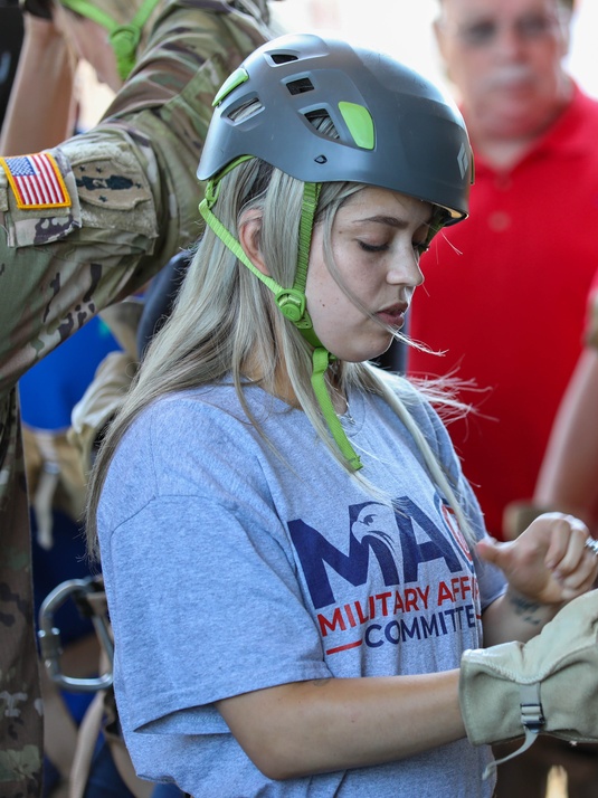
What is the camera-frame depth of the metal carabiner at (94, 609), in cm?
524.6
